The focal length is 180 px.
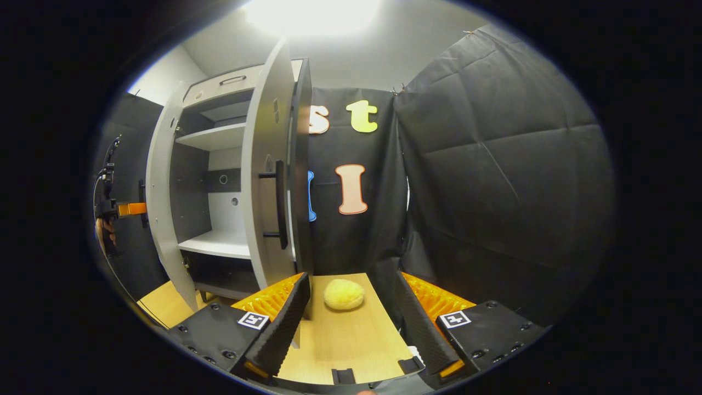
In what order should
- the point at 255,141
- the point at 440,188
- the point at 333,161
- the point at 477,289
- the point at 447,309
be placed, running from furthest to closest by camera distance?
1. the point at 333,161
2. the point at 440,188
3. the point at 477,289
4. the point at 255,141
5. the point at 447,309

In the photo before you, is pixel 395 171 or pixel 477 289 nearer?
pixel 477 289

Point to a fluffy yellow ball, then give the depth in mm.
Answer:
(344,294), 601 mm

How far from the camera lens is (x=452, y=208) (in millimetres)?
639

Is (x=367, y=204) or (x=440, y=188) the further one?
(x=367, y=204)

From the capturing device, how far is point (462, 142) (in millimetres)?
540

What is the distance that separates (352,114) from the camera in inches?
41.06

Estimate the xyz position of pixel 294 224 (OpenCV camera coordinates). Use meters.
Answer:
(-0.156, 0.071, 0.449)

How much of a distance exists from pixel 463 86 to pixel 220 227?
1302 millimetres

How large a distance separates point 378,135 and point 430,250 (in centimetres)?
85.5

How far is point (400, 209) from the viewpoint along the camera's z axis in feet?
3.50

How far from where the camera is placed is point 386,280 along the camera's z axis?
1.08 metres

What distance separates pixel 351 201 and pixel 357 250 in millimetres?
365

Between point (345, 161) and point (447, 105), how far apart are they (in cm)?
67.9

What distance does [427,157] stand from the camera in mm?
774

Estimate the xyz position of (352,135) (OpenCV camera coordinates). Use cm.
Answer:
(-0.1, -47.2, 104.6)

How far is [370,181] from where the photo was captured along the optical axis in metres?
1.08

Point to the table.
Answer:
(340, 340)

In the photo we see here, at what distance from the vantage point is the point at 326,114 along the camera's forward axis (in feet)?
3.31
